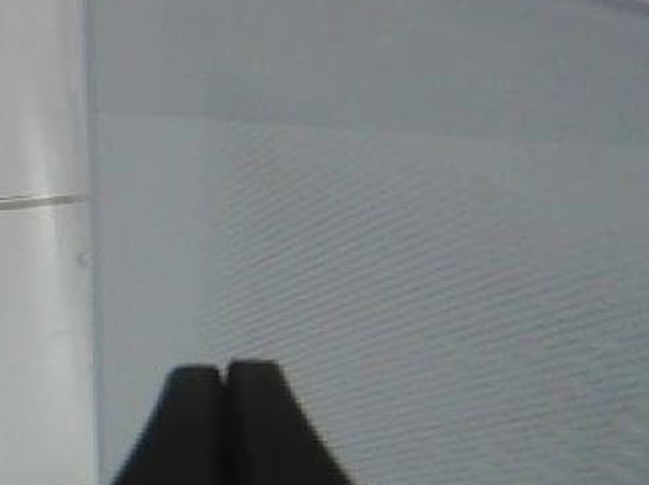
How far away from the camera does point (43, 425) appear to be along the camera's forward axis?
0.412 metres

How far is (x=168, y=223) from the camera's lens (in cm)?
25.0

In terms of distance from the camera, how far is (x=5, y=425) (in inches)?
16.15

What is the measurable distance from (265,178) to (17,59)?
528mm

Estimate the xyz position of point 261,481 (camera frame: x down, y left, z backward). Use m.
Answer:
(0.022, 0.006, -0.092)

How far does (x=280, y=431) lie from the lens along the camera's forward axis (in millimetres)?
100

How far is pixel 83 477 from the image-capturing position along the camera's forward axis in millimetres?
392

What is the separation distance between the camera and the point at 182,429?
0.100 metres

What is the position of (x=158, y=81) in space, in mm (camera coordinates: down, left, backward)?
(-37, 38, -227)

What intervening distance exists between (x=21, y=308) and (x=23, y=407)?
68 millimetres

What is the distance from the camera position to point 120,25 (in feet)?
0.742

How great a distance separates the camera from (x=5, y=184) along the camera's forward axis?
56.1cm

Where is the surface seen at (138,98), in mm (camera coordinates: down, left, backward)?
(-35, 44, -235)

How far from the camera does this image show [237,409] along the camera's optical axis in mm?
105
